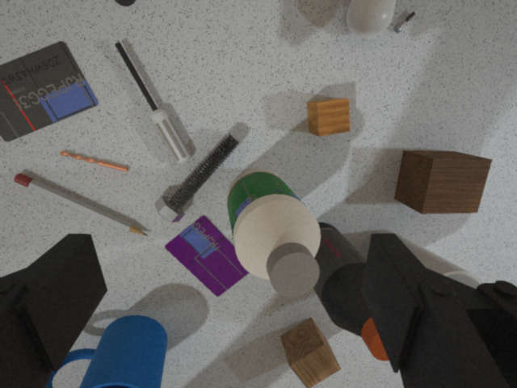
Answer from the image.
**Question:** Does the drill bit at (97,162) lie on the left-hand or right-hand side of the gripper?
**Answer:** left

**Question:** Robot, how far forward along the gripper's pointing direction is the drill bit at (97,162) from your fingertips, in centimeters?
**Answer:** about 17.8 cm

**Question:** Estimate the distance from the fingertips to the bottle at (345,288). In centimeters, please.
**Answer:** about 16.2 cm

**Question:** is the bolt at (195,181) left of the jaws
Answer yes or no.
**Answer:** yes

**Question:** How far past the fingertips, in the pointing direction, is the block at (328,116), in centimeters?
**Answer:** about 19.3 cm

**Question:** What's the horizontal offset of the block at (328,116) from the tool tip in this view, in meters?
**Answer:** 0.069 m to the right

